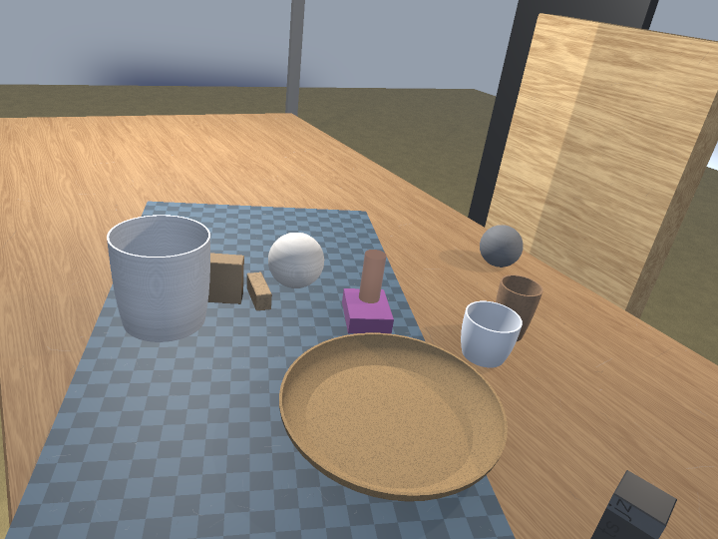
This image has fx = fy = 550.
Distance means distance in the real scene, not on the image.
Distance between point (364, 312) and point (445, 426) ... 0.162 metres
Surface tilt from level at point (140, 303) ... 87°
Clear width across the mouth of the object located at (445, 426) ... 0.190 metres
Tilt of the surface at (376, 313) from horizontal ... 1°
